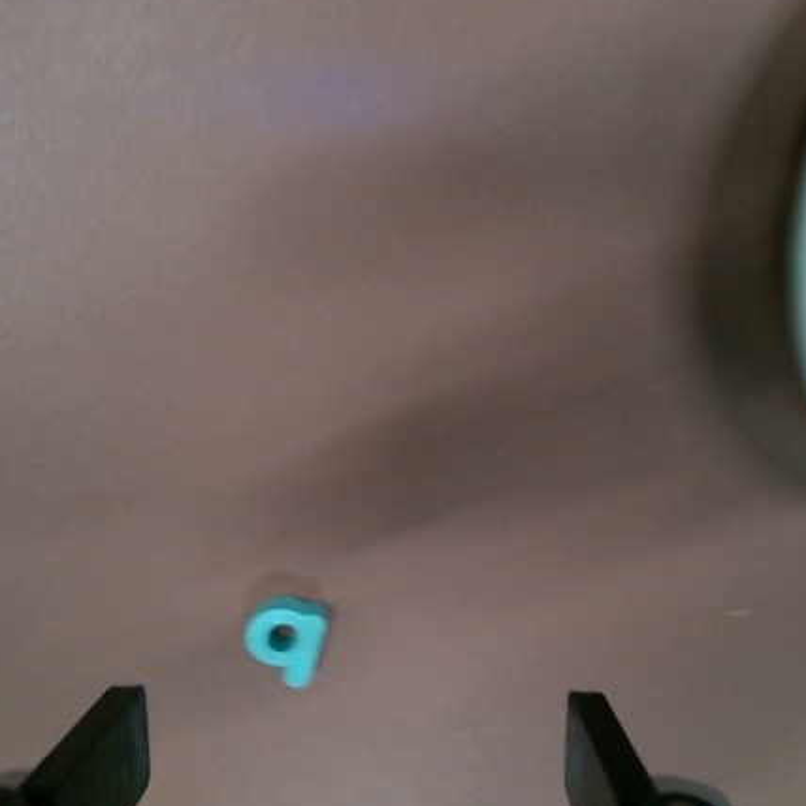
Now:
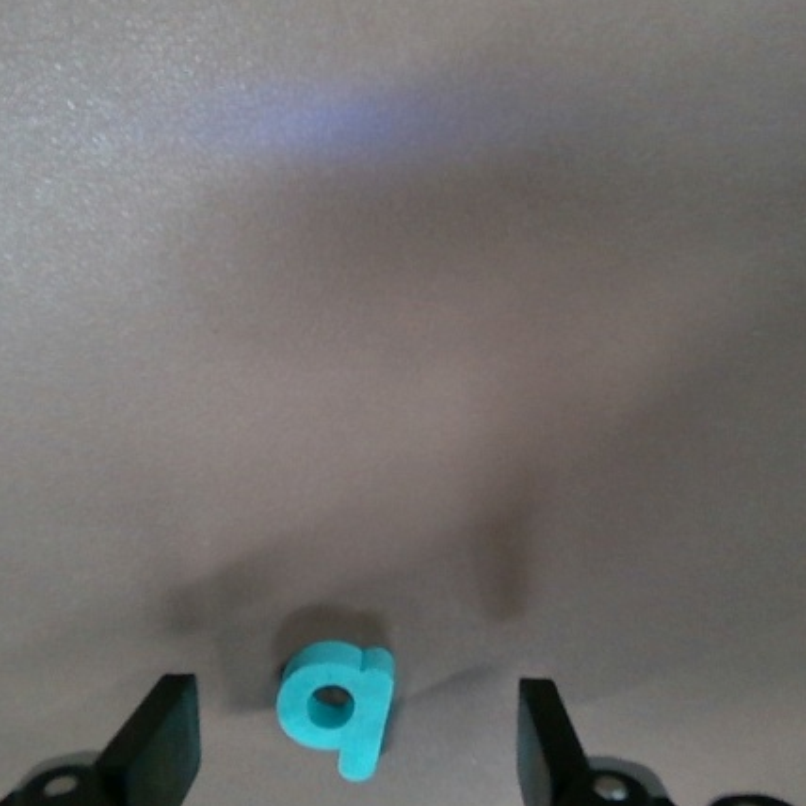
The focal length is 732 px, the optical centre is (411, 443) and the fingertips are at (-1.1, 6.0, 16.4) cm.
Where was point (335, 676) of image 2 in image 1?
[286, 618]
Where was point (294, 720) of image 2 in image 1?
[256, 645]
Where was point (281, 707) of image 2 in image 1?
[247, 636]
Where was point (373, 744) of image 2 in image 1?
[310, 664]
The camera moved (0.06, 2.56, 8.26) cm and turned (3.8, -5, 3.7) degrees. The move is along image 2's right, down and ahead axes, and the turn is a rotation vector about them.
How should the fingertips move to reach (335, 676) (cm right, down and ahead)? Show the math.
Match in image 1: (286, 618)
Lens distortion: small
With the camera's turn undone = (286, 618) rotated by (-3.8, 5, -3.7) degrees = (362, 674)
Parallax in x = 362 - 335 = 27 px
Pixels from centre = 362 - 411 = -49 px
Depth = (focal length * move right - pixels from centre * move ahead) / parallax = (732 * 0.06 - (-49) * 8.26) / 27 = (43.92 - (-404.74)) / 27 = 448.66 / 27 = 16.6 cm
Right of the camera = (x - centre x) * depth / focal length = (335 - 411) * 16.6 / 732 = -1.7 cm
Down from the camera = (y - centre y) * depth / focal length = (676 - 443) * 16.6 / 732 = 5.3 cm
Offset = (right, down, depth) - fingertips = (-1.7, 5.3, 16.6) - (-1.1, 6.0, 16.4) = (-0.6, -0.7, 0.2) cm
If I closed now, would that point be between the fingertips? yes
